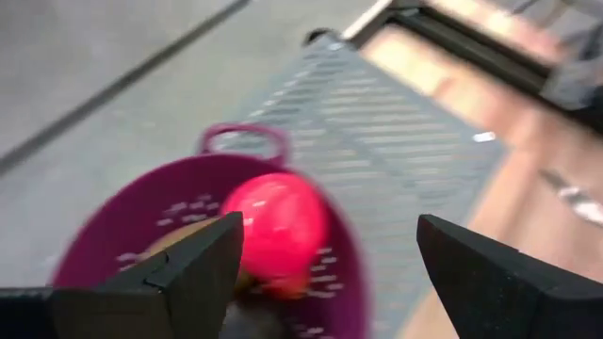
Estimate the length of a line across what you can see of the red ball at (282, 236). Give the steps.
Physical size ≈ 5.4 cm
Edge pixels: (262, 175), (296, 275)
Size in pixels = √((296 − 262)² + (275 − 175)²) = 106 px
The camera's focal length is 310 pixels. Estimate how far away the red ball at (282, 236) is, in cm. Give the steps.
Depth = focal length × physical size ÷ size in pixels = 310 × 5.4 ÷ 106 = 15.8 cm
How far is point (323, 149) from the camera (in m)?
0.262
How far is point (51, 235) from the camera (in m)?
1.184
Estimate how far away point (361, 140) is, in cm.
26.8
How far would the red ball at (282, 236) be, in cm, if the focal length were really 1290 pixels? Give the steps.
Depth = focal length × physical size ÷ size in pixels = 1290 × 5.4 ÷ 106 = 65.7 cm
